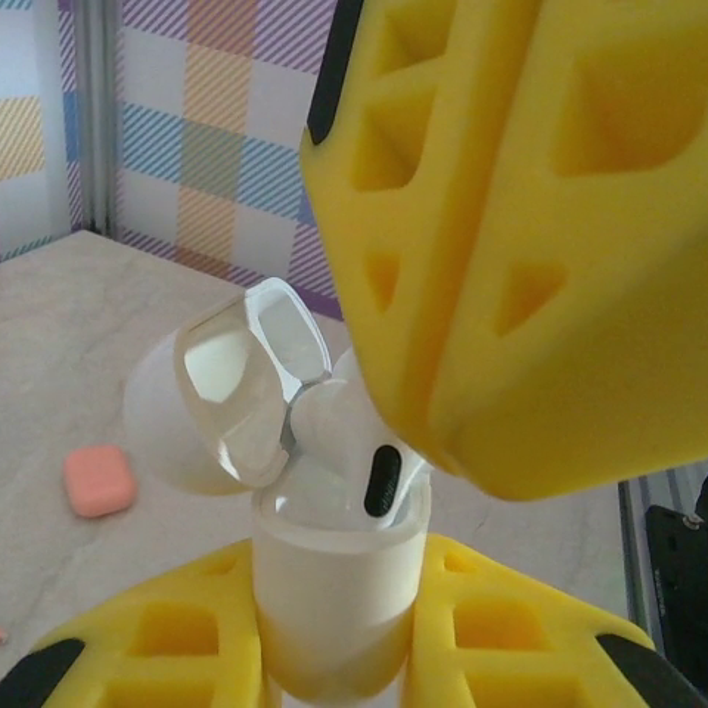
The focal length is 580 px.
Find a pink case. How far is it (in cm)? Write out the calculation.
Pixel: (99, 478)
Opposite edges: (67, 489), (130, 470)
Apparent size = √((130 - 67)² + (489 - 470)²) = 66 px
True size ≈ 4.4 cm
Depth = focal length · true size / apparent size = 580 · 4.4 / 66 = 38.7 cm
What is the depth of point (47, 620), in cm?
33.7
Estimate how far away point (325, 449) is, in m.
0.066
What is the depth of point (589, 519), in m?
0.496
